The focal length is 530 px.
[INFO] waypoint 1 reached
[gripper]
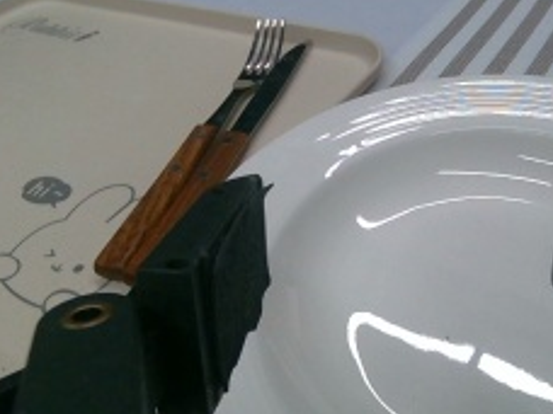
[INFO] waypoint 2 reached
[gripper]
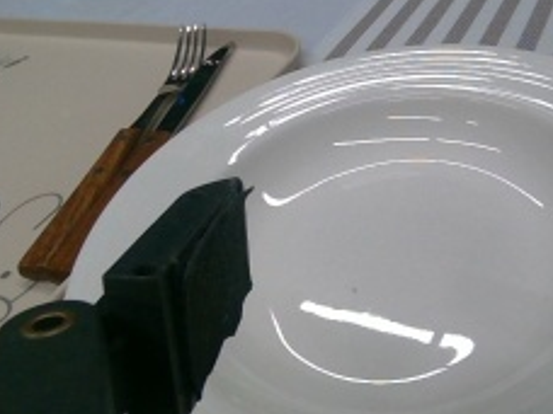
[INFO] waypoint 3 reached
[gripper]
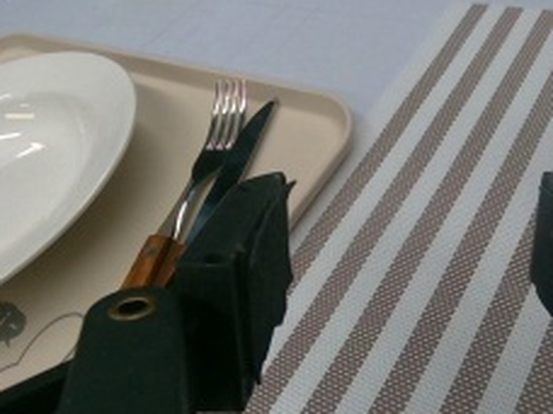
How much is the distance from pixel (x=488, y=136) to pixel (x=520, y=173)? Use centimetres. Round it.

3 cm.

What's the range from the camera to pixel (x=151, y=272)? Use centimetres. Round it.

25 cm.

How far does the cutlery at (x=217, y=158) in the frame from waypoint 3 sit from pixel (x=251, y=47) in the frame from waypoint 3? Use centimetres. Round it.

12 cm.

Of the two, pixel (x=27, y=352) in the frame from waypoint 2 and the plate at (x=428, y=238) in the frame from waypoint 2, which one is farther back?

The plate at (x=428, y=238) in the frame from waypoint 2.

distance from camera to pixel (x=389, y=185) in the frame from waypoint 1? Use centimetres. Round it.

21 cm.

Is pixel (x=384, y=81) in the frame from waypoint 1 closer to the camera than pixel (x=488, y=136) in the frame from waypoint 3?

No.

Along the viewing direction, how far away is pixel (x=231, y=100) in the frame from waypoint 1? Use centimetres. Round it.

31 cm.

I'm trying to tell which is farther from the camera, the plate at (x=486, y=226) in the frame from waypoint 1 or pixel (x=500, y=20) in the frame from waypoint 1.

Pixel (x=500, y=20) in the frame from waypoint 1.

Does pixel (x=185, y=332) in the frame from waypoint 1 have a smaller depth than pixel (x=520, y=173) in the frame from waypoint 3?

Yes.

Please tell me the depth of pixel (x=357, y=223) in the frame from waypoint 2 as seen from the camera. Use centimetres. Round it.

21 cm.

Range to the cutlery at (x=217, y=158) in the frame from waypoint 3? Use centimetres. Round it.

30 cm.

